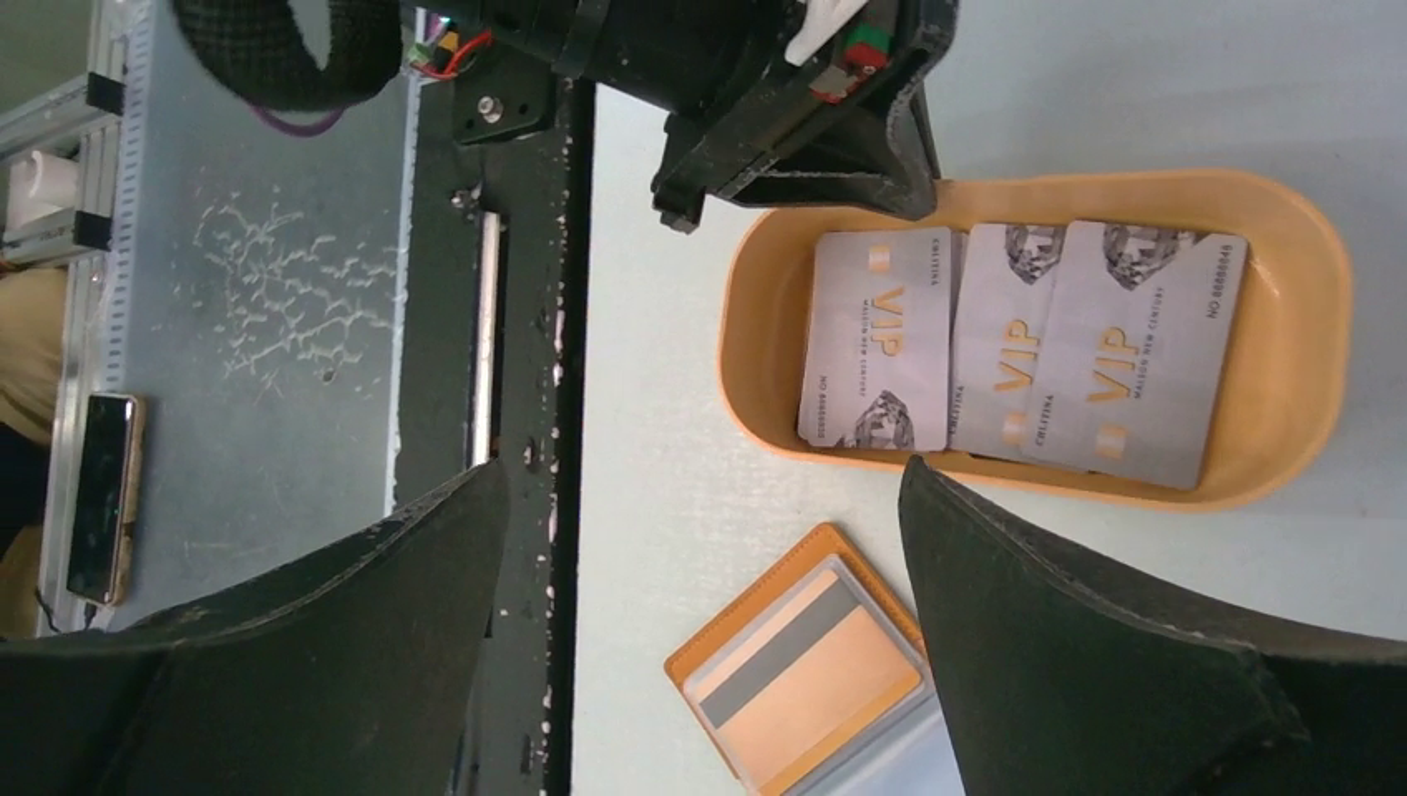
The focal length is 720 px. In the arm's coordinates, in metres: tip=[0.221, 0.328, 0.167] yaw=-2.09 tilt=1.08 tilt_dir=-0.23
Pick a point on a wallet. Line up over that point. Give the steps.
Wallet: pixel (803, 679)
Going straight down, the gripper lands at: (884, 480)
Error right in the image ≈ -0.031 m
Error up in the image ≈ -0.079 m
Image right, in the arm's axes = (cos(yaw), sin(yaw)) = (cos(-2.09), sin(-2.09)) = (-0.496, -0.868)
Image up, in the arm's axes = (-sin(yaw), cos(yaw)) = (0.868, -0.496)
Move = error right × image right + error up × image up = -0.031 × (-0.496, -0.868) + (-0.079) × (0.868, -0.496) = (-0.053, 0.066) m
Target = tip + move = (0.221, 0.328) + (-0.053, 0.066) = (0.168, 0.394) m
Distance to move = √((-0.053)² + 0.066²) = 0.085 m
Lined up before moving (within 0.02 m)? 0.085 ≥ 0.02, so no
